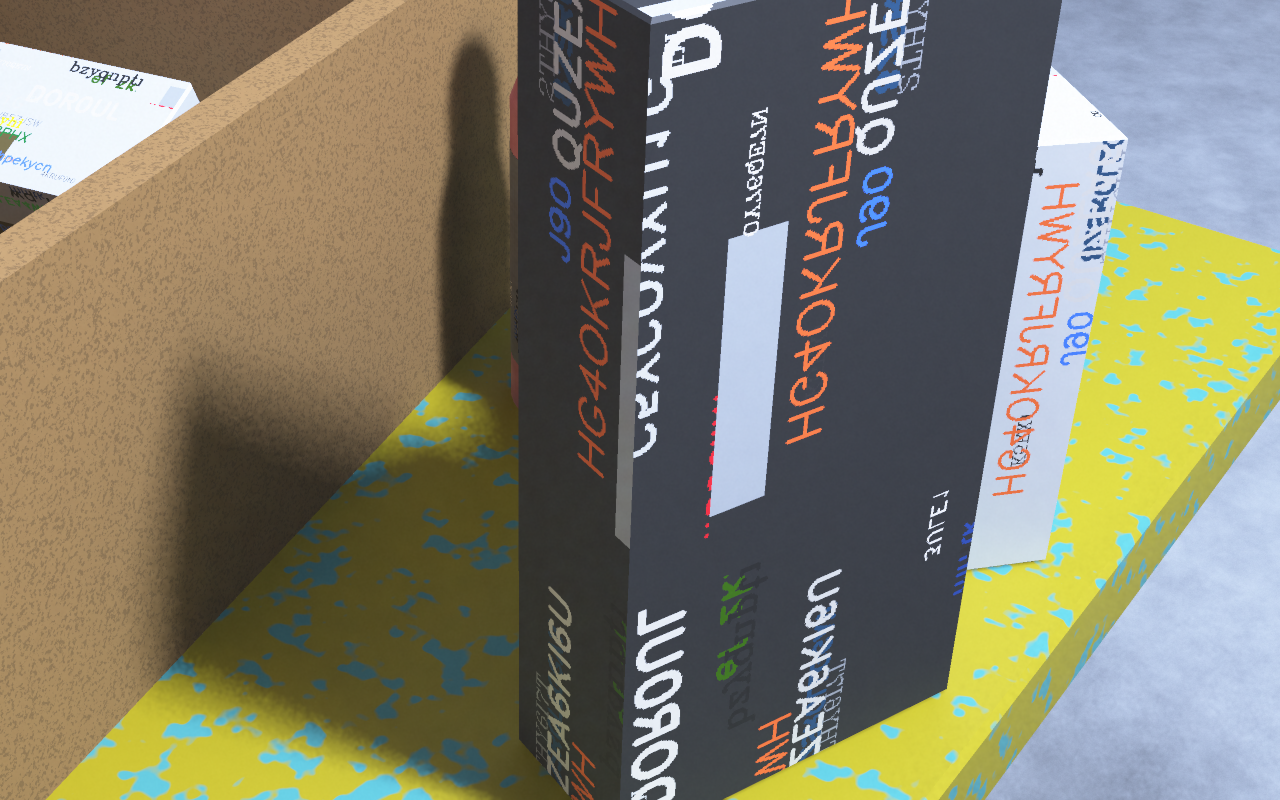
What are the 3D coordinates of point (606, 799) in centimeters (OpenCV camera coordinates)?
(-0.7, 8.3, 38.4)

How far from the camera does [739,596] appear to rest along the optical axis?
1.212ft

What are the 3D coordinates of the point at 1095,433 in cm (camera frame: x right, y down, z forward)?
(13.0, 1.0, 52.6)

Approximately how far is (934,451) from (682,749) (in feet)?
0.266

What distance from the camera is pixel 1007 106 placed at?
345 millimetres

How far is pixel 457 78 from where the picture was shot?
50.0 centimetres

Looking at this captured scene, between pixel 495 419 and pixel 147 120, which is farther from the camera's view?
pixel 495 419

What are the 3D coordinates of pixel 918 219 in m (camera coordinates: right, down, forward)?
(0.052, -0.034, 0.346)

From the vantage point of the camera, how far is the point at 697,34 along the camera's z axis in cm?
29.3

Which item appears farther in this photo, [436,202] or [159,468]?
[436,202]

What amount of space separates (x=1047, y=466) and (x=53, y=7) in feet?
1.142

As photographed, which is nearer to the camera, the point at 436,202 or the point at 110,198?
the point at 110,198

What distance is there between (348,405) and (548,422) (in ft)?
0.467

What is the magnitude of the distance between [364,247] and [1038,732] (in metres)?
0.978

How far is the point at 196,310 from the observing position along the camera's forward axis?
405mm

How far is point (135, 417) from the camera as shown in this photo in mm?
392

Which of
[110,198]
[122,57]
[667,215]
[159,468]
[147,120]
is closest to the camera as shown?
[667,215]

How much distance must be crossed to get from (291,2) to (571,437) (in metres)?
0.258

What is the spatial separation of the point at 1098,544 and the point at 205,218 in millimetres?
242

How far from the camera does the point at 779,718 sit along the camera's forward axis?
0.398 meters

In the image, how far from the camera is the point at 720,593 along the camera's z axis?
365 mm

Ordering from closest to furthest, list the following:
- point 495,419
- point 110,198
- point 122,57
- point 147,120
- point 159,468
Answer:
point 110,198 < point 159,468 < point 147,120 < point 495,419 < point 122,57

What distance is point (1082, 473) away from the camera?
20.06 inches
